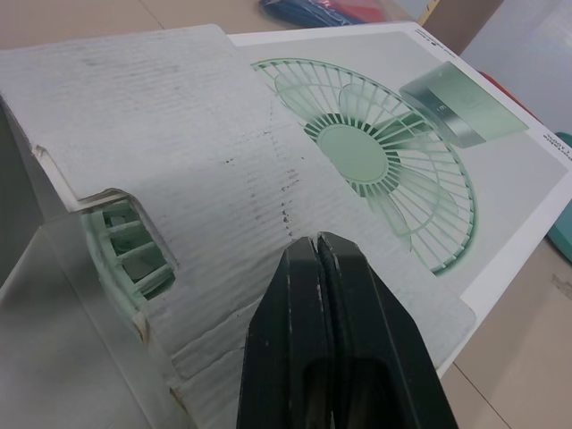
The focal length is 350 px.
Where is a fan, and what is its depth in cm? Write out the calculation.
Location: (382, 145)
Opposite edges: (304, 59), (470, 241)
Apparent size = √((470 - 304)² + (241 - 59)²) = 246 px
Real size ≈ 10.9 cm
Distance = focal length × real size / apparent size = 350 × 10.9 / 246 = 15.5 cm
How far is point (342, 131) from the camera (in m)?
0.144
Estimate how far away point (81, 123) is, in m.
0.104
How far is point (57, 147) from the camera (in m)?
0.098
